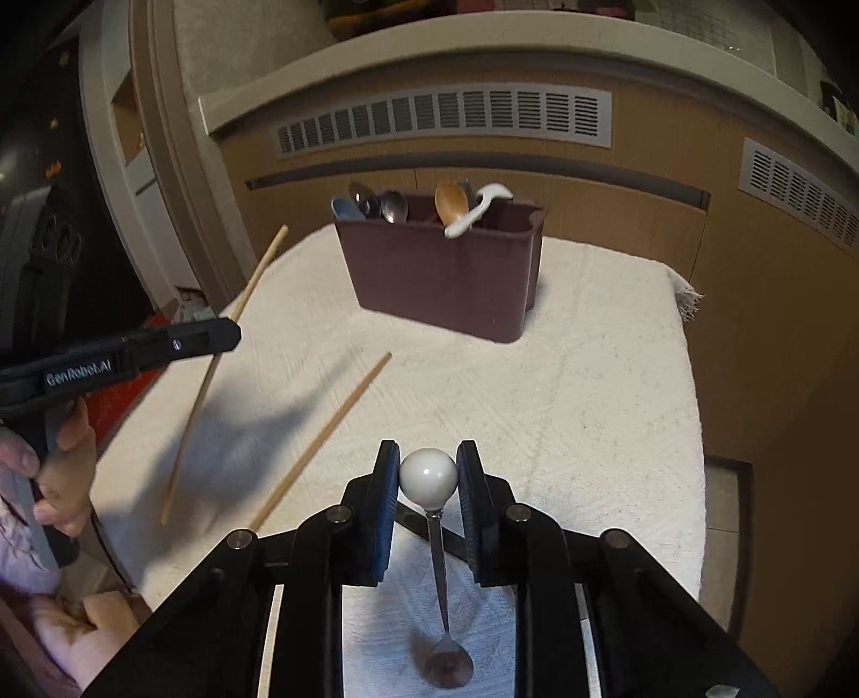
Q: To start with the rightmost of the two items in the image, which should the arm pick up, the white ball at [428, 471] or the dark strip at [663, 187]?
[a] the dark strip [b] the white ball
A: [a] the dark strip
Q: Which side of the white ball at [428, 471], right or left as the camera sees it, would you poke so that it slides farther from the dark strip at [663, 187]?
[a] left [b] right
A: [b] right
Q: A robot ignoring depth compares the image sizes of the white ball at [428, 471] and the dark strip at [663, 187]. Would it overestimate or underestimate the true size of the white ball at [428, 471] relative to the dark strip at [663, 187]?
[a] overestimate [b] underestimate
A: [a] overestimate
